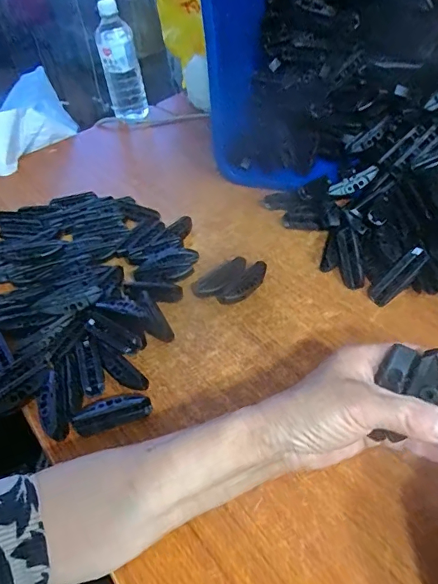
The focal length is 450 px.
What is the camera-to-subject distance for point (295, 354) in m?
0.45

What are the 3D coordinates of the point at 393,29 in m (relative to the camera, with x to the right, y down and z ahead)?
(0.238, -0.358, 0.608)

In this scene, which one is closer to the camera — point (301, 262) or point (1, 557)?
point (1, 557)

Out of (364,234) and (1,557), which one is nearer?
(1,557)

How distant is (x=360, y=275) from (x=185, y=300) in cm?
20.0

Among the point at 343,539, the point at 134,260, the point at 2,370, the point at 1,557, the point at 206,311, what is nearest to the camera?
the point at 1,557

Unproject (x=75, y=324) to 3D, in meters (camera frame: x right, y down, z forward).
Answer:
(-0.157, 0.035, 0.485)

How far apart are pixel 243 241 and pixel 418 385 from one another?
0.34 metres

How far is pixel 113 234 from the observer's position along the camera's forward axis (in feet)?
1.98

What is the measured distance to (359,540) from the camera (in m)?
0.33

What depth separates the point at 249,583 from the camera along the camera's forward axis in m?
0.32

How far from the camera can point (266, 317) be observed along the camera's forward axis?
49.1cm

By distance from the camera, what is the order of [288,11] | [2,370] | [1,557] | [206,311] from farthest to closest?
1. [288,11]
2. [206,311]
3. [2,370]
4. [1,557]

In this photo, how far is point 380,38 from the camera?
24.26 inches

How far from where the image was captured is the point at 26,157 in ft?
2.77

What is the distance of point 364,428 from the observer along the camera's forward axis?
29.2cm

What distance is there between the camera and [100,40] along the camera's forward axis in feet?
2.76

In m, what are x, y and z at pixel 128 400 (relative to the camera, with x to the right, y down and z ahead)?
(-0.083, 0.098, 0.408)

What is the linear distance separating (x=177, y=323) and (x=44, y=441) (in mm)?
178

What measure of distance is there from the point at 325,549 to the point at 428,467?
0.10 meters

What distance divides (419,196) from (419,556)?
38.1 centimetres

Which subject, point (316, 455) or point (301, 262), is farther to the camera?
point (301, 262)

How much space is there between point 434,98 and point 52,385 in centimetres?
56.6
